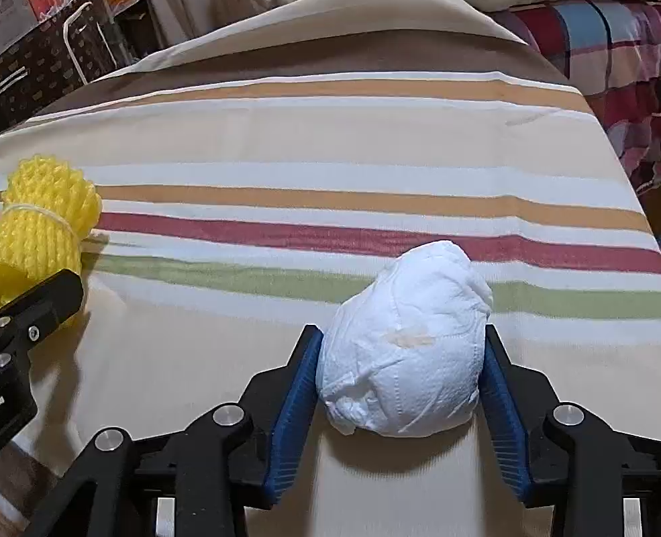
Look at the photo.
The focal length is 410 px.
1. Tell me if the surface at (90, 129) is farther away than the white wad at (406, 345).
yes
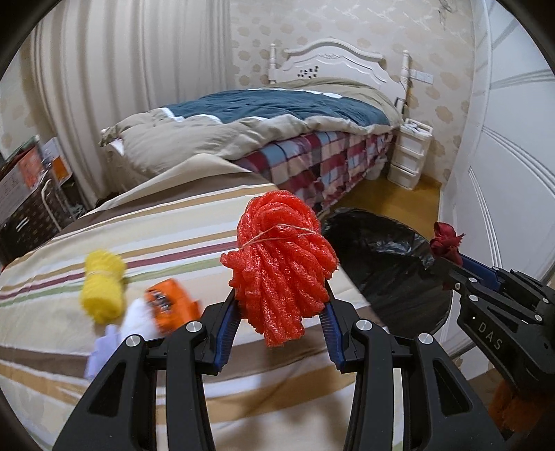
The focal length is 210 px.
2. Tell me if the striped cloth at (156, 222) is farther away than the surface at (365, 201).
no
